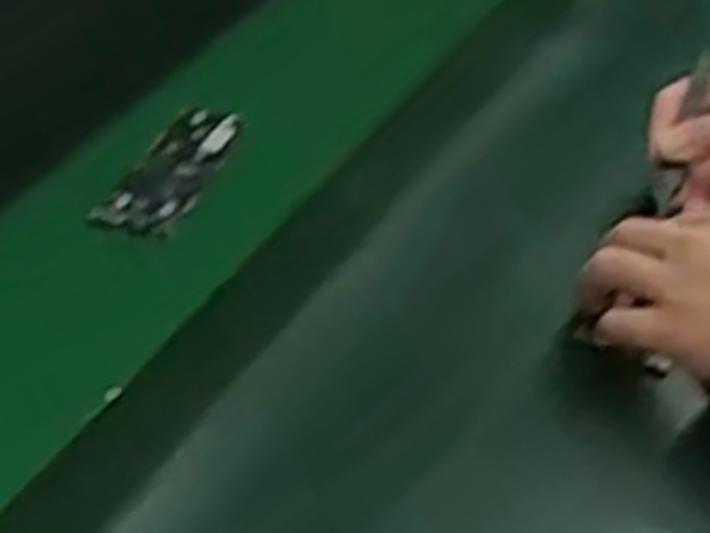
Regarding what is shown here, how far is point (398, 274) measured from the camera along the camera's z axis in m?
0.742

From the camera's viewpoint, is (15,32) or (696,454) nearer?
(696,454)

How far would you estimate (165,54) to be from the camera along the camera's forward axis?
102.6 centimetres

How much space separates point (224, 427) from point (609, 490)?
6.50 inches

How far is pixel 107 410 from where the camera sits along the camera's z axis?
0.635 m

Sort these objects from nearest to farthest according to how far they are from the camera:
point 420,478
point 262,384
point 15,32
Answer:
point 420,478 → point 262,384 → point 15,32

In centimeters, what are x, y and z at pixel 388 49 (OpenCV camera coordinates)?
(2.1, -13.3, 94.4)

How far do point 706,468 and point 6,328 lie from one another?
32.4 cm

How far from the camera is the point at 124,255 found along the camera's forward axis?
72.4 centimetres

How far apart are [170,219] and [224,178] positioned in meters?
0.039

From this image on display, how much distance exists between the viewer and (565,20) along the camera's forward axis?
92.6cm

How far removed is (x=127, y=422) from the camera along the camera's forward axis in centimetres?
63.7

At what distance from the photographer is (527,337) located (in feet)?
2.268

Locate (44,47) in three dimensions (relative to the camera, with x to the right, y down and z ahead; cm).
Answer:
(-20.1, -14.2, 98.7)

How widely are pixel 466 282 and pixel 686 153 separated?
0.406 ft

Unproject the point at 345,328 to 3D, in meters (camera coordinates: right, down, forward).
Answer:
(-0.005, 0.029, 0.709)

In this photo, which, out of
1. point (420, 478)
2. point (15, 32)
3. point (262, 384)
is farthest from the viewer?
point (15, 32)

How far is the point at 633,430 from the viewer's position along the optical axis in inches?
26.21

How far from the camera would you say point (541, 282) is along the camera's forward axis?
2.388ft

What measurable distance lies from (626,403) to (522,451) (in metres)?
0.075

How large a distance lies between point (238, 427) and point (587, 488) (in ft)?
0.490

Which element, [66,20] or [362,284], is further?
[66,20]

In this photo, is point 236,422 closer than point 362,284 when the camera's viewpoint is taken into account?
Yes
